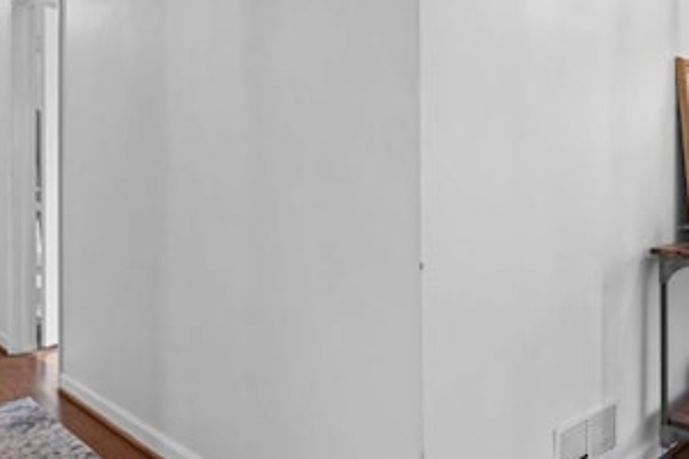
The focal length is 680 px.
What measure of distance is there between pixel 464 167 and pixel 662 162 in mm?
1178

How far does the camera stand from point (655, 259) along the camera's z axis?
2.44 meters

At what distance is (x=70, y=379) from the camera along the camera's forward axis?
12.1ft

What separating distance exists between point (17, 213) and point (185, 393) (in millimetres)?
2299

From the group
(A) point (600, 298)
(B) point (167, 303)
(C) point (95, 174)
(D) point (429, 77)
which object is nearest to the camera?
(D) point (429, 77)

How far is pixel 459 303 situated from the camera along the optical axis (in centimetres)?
177

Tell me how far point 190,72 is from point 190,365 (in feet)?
3.50

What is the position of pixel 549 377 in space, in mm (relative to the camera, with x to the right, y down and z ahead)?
(622, 441, 2025)

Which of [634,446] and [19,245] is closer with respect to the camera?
[634,446]

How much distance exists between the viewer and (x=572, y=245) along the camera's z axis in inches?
82.1

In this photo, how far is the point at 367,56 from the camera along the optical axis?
178cm

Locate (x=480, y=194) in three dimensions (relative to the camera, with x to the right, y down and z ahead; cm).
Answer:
(37, -9, 180)

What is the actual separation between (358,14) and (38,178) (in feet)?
10.8

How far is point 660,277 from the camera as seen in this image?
2345mm

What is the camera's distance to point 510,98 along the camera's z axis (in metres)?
1.85

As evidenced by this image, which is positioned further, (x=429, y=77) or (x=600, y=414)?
(x=600, y=414)

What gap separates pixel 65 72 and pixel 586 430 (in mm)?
2889

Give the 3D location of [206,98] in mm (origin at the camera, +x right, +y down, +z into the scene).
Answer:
(-470, -470, 2488)

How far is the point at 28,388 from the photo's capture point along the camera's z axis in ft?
12.7

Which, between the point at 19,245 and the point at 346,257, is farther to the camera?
the point at 19,245

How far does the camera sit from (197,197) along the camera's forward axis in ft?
8.43

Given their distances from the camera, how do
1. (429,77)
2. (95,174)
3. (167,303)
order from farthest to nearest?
1. (95,174)
2. (167,303)
3. (429,77)

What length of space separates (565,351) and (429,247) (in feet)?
2.30
